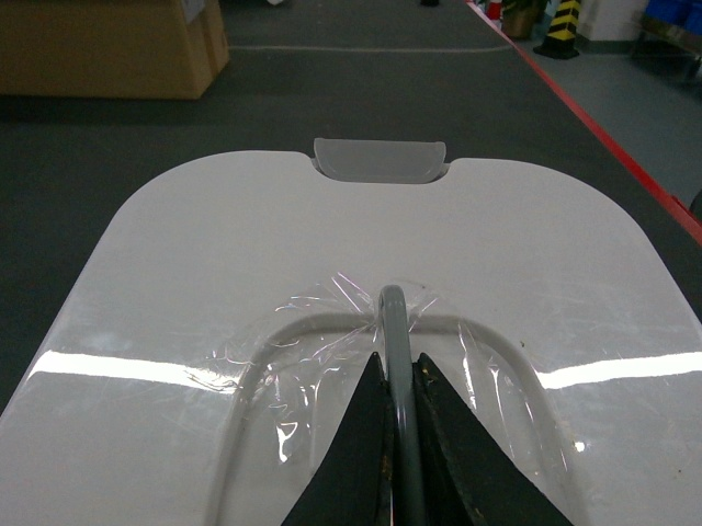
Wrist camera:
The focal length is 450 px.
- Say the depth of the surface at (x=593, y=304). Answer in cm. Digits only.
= 16
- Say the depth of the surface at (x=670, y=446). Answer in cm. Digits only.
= 12
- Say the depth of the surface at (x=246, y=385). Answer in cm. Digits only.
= 13
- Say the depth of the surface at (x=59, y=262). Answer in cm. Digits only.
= 54
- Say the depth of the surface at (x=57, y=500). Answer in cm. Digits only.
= 11
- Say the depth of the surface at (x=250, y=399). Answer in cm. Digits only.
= 13
